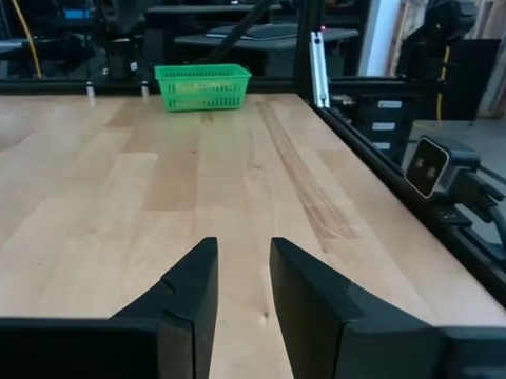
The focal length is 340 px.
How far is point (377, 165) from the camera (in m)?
0.364
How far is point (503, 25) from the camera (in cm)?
254.9
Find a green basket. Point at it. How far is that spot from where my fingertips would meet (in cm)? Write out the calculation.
Where the fingertips would meet: at (241, 252), depth ≈ 11.0 cm
Green basket: at (201, 86), depth ≈ 53.8 cm
Ahead = object depth - fingertip depth = 53.8 - 11.0 = 42.8 cm
Right of the fingertips ≈ -2.2 cm
Down from the fingertips ≈ -18.6 cm
Distance = √(ahead² + right² + down²) = √(42.8² + (-2.2)² + (-18.6)²) = 46.7 cm
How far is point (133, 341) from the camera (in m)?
0.035
